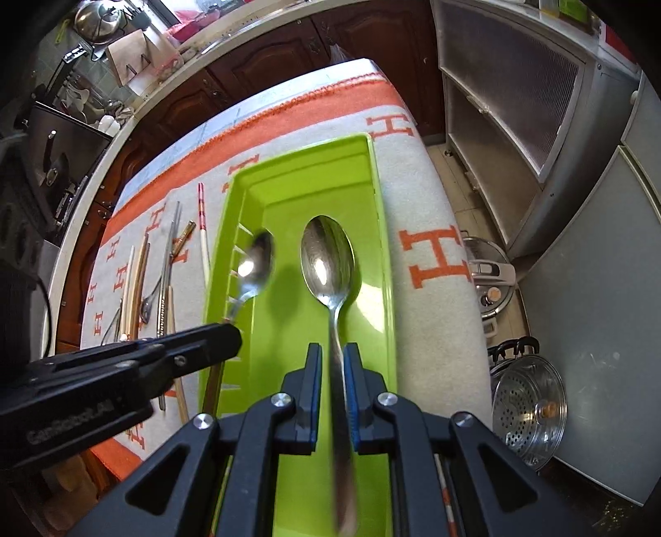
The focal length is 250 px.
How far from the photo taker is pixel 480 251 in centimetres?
64.6

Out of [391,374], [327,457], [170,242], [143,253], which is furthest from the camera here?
[143,253]

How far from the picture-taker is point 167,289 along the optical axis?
0.795ft

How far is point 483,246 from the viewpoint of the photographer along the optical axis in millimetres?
647

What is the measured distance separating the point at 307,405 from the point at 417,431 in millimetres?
36

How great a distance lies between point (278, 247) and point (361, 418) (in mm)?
160

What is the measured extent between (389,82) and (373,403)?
0.370 meters

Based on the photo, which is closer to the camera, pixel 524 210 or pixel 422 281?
pixel 422 281

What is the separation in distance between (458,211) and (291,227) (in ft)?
2.665

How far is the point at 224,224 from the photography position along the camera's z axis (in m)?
0.174

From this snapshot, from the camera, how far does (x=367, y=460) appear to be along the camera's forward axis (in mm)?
129

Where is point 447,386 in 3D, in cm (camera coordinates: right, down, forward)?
(7.0, 6.1, 13.3)

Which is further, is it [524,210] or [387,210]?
[524,210]

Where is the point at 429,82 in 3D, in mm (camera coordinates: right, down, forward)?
(359, -739, 650)

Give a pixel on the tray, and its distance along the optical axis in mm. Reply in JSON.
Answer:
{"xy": [306, 169], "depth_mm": 188}

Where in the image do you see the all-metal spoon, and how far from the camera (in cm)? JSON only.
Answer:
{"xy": [331, 256], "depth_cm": 14.7}

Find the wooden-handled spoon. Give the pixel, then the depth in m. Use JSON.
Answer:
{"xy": [257, 264], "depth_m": 0.143}

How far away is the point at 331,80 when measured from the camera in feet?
0.956

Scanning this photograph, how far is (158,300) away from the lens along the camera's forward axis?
0.241m

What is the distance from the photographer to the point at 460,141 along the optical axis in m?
0.738
